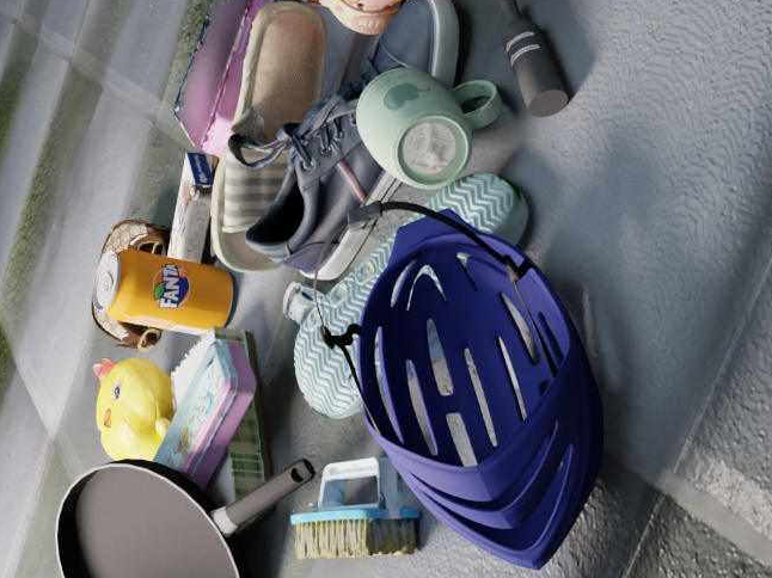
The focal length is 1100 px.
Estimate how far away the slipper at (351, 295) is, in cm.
86.7
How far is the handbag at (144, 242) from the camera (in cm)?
139.9
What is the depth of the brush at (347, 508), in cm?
90.0
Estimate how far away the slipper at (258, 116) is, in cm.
108.0
